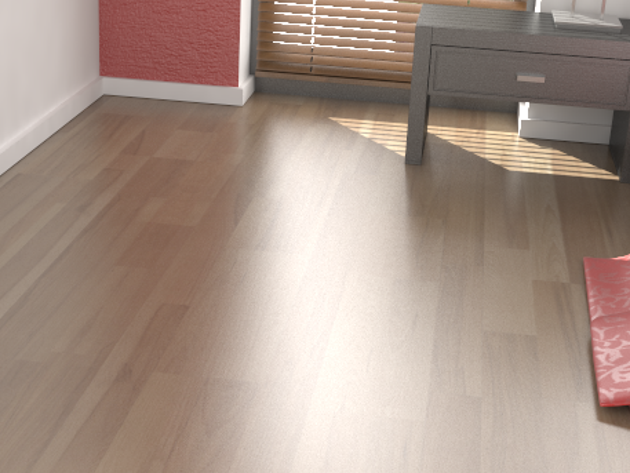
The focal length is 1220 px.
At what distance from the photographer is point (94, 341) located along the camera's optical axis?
247cm

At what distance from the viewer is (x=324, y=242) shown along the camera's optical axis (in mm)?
3068

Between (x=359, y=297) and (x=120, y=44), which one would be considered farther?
(x=120, y=44)

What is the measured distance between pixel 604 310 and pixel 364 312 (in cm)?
53

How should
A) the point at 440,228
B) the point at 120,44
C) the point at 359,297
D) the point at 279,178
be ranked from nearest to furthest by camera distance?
the point at 359,297
the point at 440,228
the point at 279,178
the point at 120,44

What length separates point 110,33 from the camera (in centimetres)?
429

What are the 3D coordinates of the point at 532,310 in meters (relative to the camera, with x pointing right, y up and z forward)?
(0.49, -0.17, 2.72)

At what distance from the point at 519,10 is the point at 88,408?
2.56m

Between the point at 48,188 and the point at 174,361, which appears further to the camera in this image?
the point at 48,188

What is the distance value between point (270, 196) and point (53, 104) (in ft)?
3.00

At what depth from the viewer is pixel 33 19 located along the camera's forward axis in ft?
11.9

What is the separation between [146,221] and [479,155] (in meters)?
1.22

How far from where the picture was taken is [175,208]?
3.25 meters

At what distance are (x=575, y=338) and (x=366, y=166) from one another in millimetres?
1248

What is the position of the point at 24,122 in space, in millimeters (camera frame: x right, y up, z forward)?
(-862, 338, 3636)

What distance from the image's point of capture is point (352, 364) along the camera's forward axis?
2425 mm

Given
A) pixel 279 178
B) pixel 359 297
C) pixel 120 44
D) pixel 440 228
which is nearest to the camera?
pixel 359 297

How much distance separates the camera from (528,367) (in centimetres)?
245

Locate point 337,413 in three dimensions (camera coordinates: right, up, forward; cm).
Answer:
(4, -32, 224)

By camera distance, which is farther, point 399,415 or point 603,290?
point 603,290

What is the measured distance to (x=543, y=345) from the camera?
2.56 metres

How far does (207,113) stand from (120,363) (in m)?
1.91

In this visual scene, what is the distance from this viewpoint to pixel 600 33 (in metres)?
3.62
